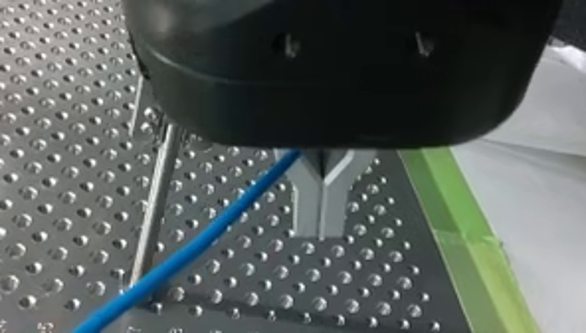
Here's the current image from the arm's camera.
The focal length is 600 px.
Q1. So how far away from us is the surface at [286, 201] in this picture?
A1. 385 millimeters

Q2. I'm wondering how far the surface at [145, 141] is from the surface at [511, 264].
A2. 258 millimeters

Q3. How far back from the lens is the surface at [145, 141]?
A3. 381 millimeters

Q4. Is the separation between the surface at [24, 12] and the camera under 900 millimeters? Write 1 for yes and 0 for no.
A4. 1

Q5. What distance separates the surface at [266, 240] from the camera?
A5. 354 millimeters

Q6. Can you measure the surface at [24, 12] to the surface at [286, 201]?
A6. 245 millimeters

